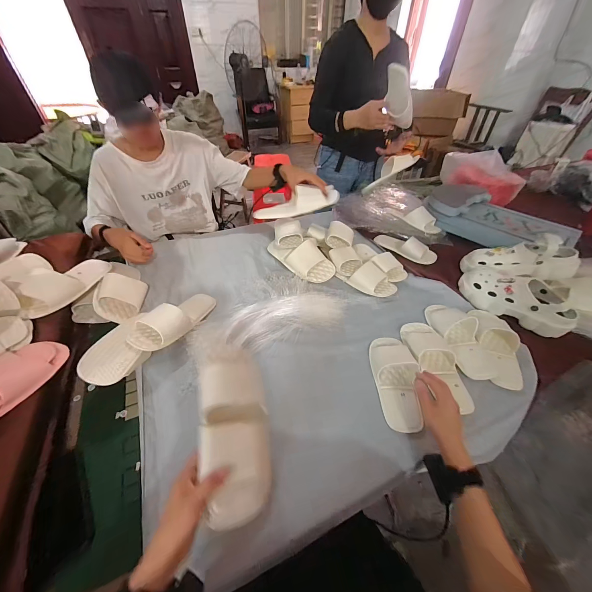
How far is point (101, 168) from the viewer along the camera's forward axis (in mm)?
938

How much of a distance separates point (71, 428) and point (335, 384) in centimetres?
54.7

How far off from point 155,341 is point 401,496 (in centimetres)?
106.3

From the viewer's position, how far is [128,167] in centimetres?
98.8

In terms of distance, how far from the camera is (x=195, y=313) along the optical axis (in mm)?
720

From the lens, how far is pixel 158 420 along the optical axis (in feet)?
1.76

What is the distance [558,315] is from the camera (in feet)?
2.14

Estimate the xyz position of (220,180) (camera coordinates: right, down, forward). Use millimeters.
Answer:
(-317, -486, 1117)

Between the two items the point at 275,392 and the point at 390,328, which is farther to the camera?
the point at 390,328

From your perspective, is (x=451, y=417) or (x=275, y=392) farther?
(x=275, y=392)

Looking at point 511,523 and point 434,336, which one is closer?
point 434,336

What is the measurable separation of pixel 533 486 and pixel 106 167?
1.98 m

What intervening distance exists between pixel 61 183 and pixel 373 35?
2.37 m

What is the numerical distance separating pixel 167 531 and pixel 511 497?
50.91 inches

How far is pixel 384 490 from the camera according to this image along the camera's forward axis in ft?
1.62

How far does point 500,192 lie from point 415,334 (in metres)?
1.06

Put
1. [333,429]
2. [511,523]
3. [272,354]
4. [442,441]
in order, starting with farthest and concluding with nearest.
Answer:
1. [511,523]
2. [272,354]
3. [333,429]
4. [442,441]

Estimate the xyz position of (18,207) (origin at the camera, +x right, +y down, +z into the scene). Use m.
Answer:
(-1.788, -0.573, 1.710)

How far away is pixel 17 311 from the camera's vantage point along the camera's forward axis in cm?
56.8

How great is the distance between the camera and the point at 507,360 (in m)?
0.65

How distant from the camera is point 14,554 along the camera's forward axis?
34.1 cm

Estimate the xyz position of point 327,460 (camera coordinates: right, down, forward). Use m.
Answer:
(0.064, 0.338, 0.545)

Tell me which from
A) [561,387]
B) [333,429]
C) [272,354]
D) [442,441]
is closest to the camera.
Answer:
[442,441]
